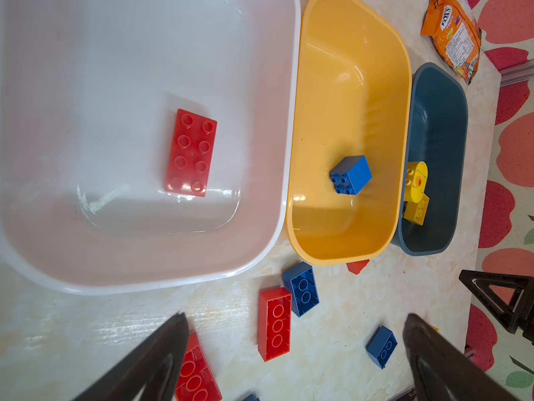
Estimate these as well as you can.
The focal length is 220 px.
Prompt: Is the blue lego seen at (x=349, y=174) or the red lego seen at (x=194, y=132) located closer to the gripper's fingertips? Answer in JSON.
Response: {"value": "red lego"}

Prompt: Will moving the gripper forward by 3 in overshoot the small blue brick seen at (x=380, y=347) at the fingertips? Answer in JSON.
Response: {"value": false}

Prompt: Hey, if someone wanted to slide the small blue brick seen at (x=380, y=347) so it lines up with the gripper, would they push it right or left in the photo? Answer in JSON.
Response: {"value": "left"}

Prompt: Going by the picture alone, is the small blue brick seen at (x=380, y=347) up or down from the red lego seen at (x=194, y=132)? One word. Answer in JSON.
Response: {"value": "down"}

